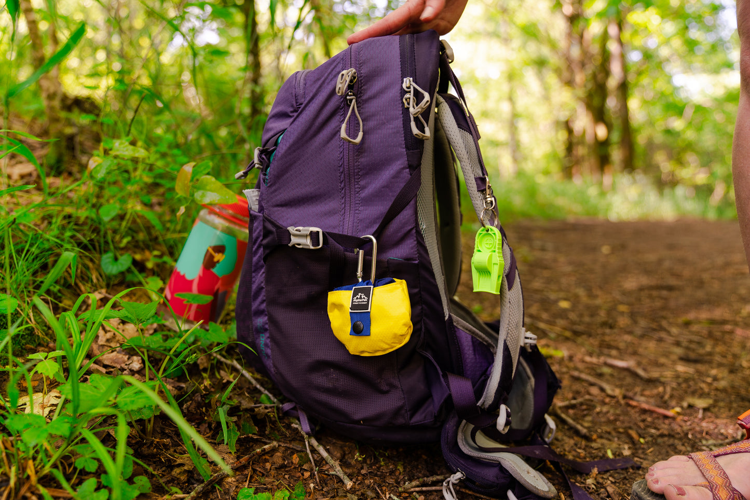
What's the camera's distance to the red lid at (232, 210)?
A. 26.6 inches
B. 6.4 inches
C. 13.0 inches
A
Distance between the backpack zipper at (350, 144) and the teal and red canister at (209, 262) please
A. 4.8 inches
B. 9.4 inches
B
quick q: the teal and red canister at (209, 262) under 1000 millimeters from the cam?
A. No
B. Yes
B
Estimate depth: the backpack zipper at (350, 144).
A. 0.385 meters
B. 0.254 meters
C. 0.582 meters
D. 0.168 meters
C
